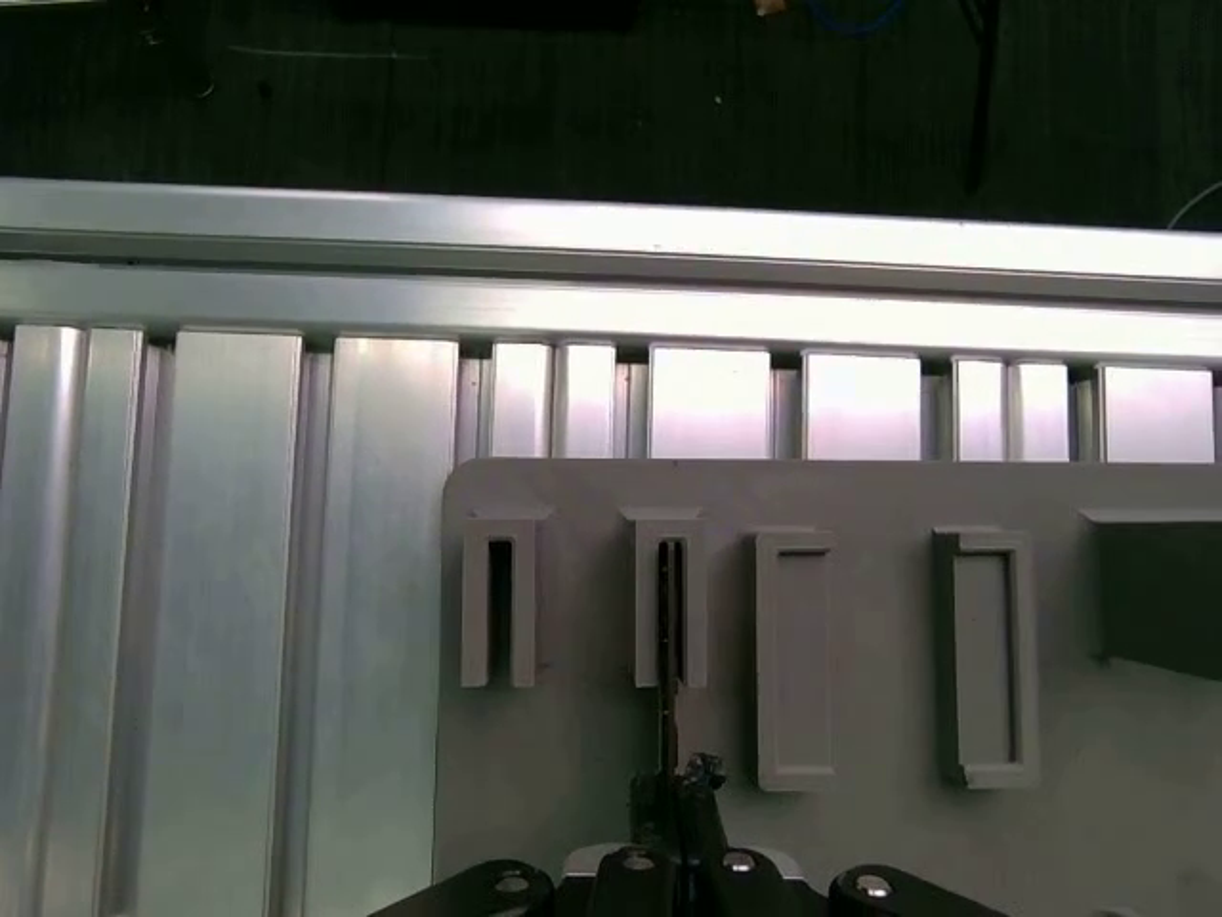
From the viewpoint of someone looking back toward the camera, is the grey holder plate seen at (913, 707) on their right or left?
left
If the grey holder plate seen at (913, 707) were nudged away from the picture's centre line, which way would it travel, left or right?
right
